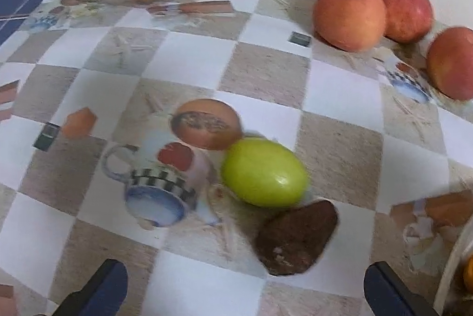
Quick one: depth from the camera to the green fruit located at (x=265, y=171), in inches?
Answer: approximately 6.0 inches
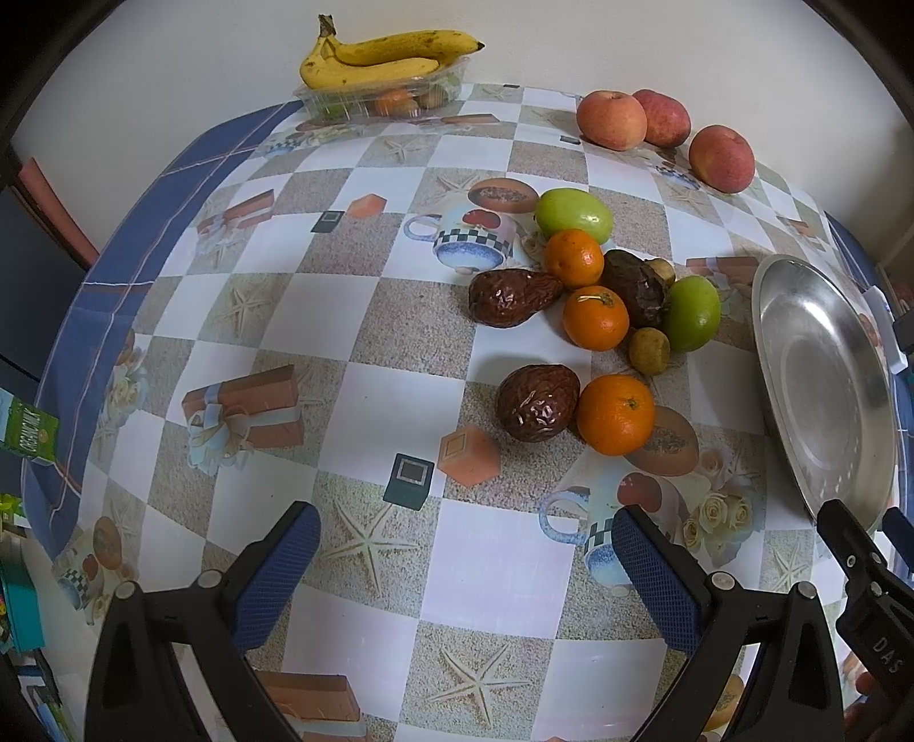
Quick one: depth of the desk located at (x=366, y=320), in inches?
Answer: approximately 7.5 inches
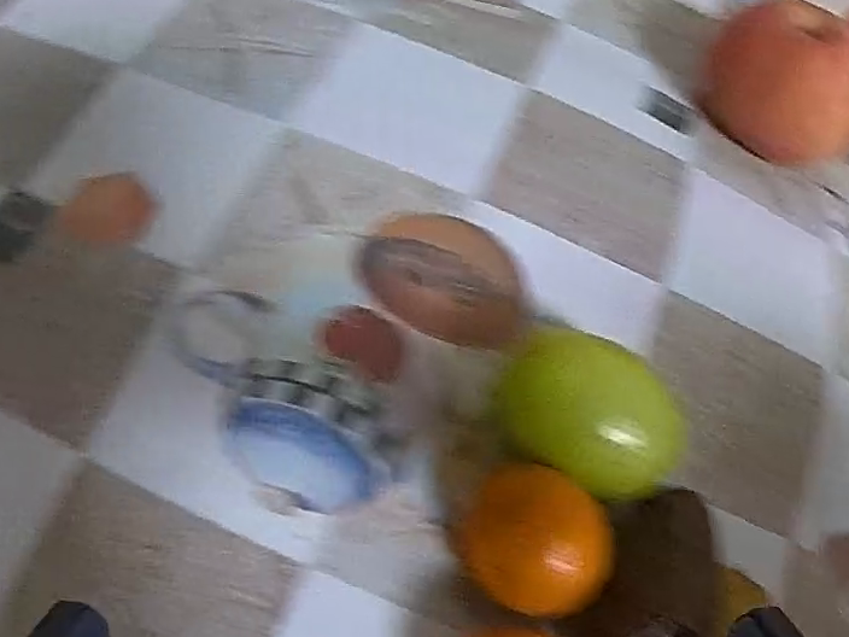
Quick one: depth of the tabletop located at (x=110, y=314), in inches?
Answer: approximately 7.5 inches
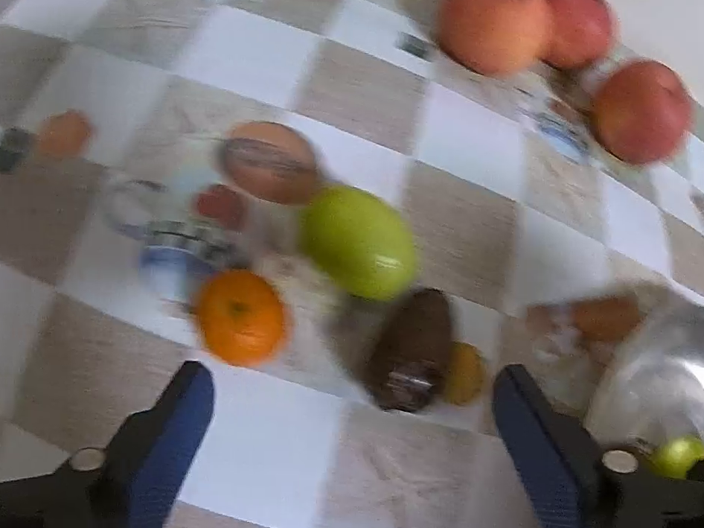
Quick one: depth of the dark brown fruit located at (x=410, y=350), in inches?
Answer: approximately 6.5 inches
